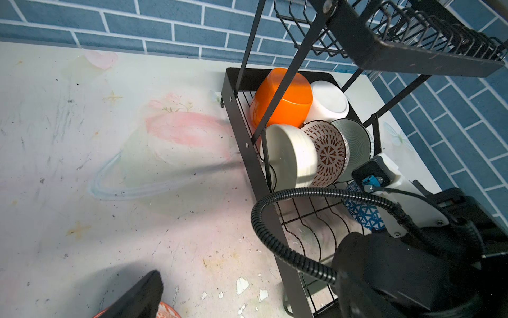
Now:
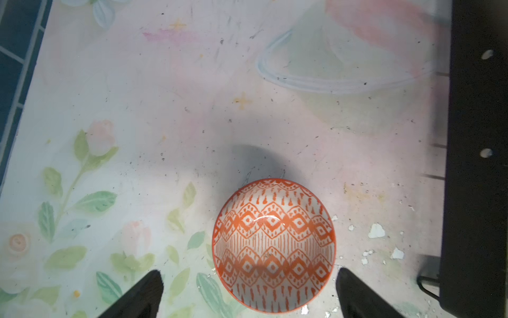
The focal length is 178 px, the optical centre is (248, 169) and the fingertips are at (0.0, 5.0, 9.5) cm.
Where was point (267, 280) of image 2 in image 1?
out of view
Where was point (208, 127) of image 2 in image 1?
[35, 276]
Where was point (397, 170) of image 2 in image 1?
[239, 227]
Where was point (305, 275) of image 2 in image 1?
out of view
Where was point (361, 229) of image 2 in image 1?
[229, 291]
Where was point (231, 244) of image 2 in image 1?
out of view
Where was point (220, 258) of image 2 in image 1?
out of view
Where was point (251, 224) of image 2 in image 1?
out of view
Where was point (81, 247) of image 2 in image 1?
out of view
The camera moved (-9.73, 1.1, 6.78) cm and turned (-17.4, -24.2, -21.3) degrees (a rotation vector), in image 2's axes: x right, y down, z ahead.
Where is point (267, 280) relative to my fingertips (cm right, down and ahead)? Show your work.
Match in image 1: out of view, so can't triangulate
Estimated depth ~ 18.3 cm
Right of the camera ~ 2.0 cm
Down from the camera ~ 10.6 cm
Offset = (right, down, depth) - fingertips = (2.0, 10.6, 18.3) - (0.0, 5.0, 9.5) = (2.0, 5.6, 8.8) cm
Between the fingers? no
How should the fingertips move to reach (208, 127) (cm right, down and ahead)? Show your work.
Match in image 1: (35, 276)
Lens distortion: small
Without the rotation = (35, 276) rotated by (17.4, 24.2, 21.3) degrees = (160, 150)
Parallax in x = 160 - 208 = -48 px
Pixels from centre = 160 - 248 = -88 px
Depth = (focal length * move right - pixels from centre * move ahead) / parallax = (178 * (-9.73) - (-88) * 6.78) / (-48) = (-1731.94 - (-596.64)) / (-48) = -1135.3 / (-48) = 23.7 cm
Right of the camera ~ -5.3 cm
Down from the camera ~ -5.2 cm
Offset = (right, down, depth) - fingertips = (-5.3, -5.2, 23.7) - (0.0, 5.0, 9.5) = (-5.3, -10.2, 14.2) cm
Between the fingers? no
